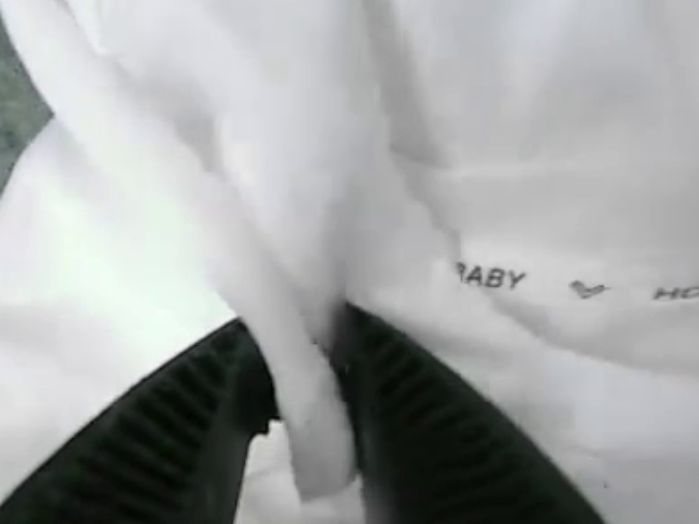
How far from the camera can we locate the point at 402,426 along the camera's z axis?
0.354 feet

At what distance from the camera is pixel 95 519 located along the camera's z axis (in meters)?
0.089

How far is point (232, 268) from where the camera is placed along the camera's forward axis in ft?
0.448

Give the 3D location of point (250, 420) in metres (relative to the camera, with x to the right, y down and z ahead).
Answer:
(-0.015, 0.023, 0.121)

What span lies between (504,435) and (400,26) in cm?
6.7

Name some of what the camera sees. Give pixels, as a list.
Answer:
- white shirt (561, 104)

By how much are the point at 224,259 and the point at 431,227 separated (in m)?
0.036

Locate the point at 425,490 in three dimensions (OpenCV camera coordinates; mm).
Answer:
(9, 26, 96)

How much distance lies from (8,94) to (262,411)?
7.7 cm

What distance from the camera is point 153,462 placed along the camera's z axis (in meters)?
0.099

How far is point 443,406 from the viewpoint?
111 millimetres

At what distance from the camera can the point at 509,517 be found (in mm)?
91

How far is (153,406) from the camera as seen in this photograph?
108 mm

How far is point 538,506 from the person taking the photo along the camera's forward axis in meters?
0.092
